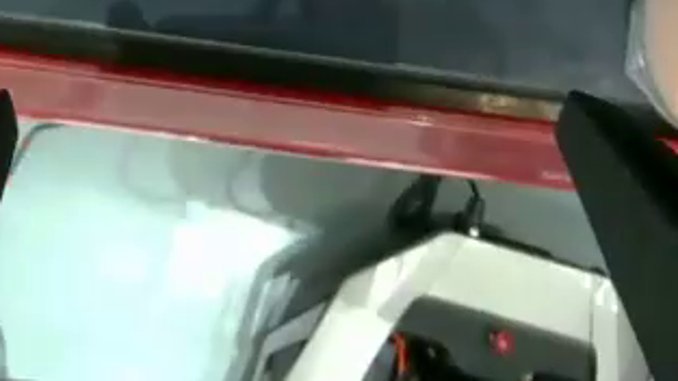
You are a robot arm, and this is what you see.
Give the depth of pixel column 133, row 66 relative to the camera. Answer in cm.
Looks like 19.4 centimeters.
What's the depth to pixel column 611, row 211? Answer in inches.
4.7 inches.
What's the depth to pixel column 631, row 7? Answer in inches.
Somewhere near 8.1 inches.
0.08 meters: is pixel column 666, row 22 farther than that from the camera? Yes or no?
yes
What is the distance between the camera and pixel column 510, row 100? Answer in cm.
About 20.6 centimeters.
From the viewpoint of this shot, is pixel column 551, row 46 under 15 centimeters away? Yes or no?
no
